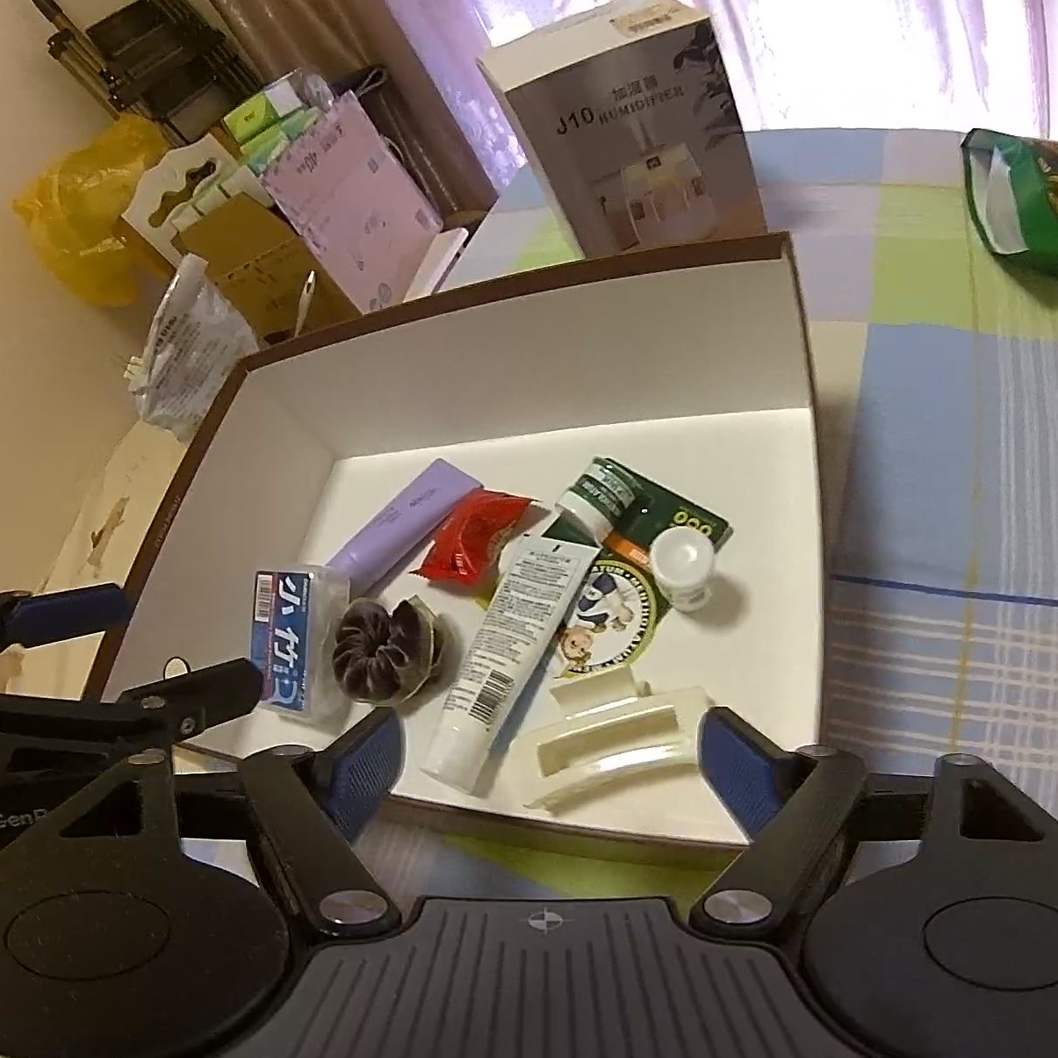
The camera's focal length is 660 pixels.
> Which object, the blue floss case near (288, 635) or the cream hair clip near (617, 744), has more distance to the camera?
blue floss case
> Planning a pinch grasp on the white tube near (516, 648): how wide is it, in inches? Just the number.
1.3
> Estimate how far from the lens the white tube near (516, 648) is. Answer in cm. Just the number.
31.2
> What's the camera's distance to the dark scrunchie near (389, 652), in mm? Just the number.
321
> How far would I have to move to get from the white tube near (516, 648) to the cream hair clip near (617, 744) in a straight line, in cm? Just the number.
7.1
